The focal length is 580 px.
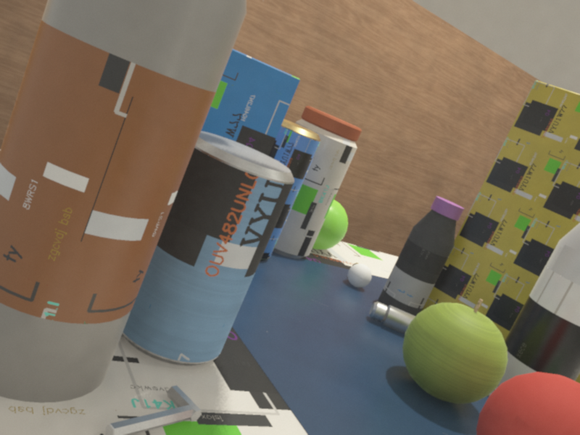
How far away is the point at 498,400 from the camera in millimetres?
332

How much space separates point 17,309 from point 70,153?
2.72 inches

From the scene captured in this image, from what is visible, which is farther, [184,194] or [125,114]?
[184,194]

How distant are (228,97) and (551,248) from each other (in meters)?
0.332

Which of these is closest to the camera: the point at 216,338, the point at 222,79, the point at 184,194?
the point at 184,194

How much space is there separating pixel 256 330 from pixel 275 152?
185 millimetres

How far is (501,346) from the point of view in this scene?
40.9 centimetres

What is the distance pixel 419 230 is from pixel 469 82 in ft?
2.081

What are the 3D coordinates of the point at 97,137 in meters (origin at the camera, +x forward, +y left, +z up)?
(0.221, 0.073, 0.030)

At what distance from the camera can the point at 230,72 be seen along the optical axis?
0.400 metres

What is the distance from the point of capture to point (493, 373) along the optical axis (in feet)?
1.316

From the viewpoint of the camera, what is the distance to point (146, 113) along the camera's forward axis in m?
0.224

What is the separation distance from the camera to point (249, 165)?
0.976 ft

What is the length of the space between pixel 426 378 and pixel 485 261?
19.9 cm

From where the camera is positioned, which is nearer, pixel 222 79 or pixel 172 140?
pixel 172 140

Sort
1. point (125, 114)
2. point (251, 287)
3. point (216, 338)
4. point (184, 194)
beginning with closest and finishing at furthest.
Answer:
1. point (125, 114)
2. point (184, 194)
3. point (216, 338)
4. point (251, 287)

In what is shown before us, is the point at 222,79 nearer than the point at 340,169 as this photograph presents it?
Yes

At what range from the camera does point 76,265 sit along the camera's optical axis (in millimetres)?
235

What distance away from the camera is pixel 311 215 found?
0.606 metres

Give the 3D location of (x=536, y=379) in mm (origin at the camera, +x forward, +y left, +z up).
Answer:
(330, -141, -92)

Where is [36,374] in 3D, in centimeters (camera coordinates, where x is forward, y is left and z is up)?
(24.5, 10.7, -6.6)

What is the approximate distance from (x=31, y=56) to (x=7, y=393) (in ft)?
0.458

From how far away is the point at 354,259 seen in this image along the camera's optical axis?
73.8 centimetres
